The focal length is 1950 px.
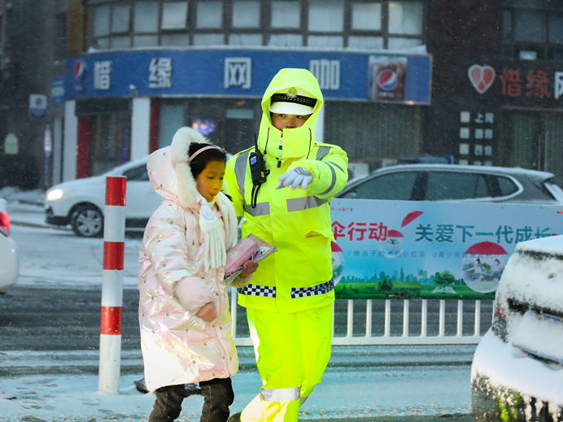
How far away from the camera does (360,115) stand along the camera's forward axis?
53295 millimetres

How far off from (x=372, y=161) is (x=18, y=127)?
26121 millimetres

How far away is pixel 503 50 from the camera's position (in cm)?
5531

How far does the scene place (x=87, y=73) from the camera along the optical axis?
56.3 m

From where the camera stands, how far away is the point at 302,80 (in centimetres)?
869

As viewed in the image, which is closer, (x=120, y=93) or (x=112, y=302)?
(x=112, y=302)

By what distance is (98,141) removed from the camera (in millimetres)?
57514

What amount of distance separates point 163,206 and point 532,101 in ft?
158

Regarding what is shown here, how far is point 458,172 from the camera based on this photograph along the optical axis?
87.7 ft

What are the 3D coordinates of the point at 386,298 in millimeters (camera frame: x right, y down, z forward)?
(767, 634, 14186)

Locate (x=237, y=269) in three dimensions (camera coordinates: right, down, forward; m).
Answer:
(-0.18, 0.25, 8.21)

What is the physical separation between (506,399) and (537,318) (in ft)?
1.05

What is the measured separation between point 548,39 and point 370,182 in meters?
31.2

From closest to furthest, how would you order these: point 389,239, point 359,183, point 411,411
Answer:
point 411,411
point 389,239
point 359,183

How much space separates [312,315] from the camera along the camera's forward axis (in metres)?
8.82

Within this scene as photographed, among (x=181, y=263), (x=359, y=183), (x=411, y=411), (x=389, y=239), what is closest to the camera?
(x=181, y=263)

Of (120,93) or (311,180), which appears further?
(120,93)

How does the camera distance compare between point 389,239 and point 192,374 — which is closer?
point 192,374

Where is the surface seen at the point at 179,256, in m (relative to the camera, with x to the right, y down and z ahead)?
(-0.40, 0.18, 7.67)

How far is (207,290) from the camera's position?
759 cm

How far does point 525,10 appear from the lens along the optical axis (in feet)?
185

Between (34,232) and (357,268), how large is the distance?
24593 mm

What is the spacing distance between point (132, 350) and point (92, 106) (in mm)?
42416
